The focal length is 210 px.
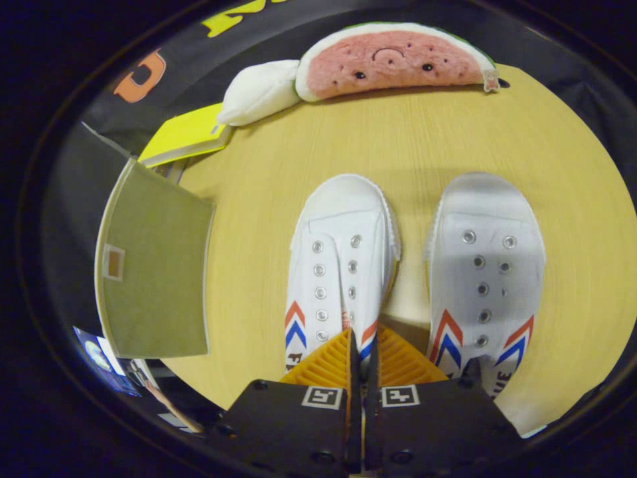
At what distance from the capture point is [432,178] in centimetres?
16.8

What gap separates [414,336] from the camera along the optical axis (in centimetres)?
13.5

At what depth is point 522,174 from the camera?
0.12 m

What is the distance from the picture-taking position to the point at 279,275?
0.20m

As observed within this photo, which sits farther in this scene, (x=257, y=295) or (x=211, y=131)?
(x=211, y=131)

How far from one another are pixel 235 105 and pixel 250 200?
8.04 inches

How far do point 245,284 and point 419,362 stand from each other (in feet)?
0.64

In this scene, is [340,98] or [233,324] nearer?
[233,324]

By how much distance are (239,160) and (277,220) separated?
0.600 feet

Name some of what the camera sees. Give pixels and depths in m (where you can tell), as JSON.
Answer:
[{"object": "yellow book", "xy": [186, 133]}, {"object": "watermelon-slice plush", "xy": [391, 63]}, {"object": "white plush", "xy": [262, 93]}, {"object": "round wooden table", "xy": [464, 133], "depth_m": 0.164}, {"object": "olive-green storage box", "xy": [152, 272]}]

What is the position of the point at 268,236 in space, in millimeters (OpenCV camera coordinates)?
(-55, -3, 230)

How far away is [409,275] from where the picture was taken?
151 millimetres

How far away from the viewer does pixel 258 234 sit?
23.9 centimetres

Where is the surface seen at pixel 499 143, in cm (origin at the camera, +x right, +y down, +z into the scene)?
(18.0, -12.1, 14.1)

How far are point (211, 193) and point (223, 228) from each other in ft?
0.34

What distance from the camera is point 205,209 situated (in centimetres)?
29.0

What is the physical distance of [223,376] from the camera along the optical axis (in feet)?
0.69

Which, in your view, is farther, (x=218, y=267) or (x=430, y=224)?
(x=218, y=267)
